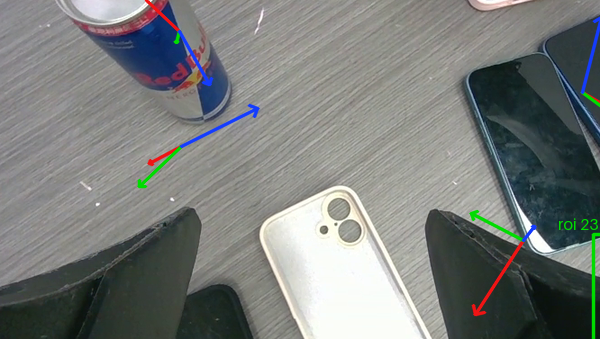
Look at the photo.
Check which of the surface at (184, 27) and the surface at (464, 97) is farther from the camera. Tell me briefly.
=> The surface at (464, 97) is further.
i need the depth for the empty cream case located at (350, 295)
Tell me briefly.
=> 26.9 centimetres from the camera.
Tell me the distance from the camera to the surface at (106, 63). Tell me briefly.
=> The surface at (106, 63) sits about 32.6 centimetres away.
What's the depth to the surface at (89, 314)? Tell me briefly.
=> Close to 7.9 centimetres.
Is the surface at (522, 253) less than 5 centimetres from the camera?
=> No.
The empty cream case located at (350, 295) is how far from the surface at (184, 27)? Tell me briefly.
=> Approximately 19.8 centimetres.
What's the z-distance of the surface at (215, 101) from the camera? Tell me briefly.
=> 28.2 centimetres or so.
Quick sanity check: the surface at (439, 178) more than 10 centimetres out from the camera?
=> Yes.
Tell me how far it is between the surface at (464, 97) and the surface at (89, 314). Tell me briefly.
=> Just about 29.0 centimetres.
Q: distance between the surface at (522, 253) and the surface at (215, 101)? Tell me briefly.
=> roughly 23.1 centimetres
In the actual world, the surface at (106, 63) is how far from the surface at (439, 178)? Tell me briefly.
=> 28.0 centimetres
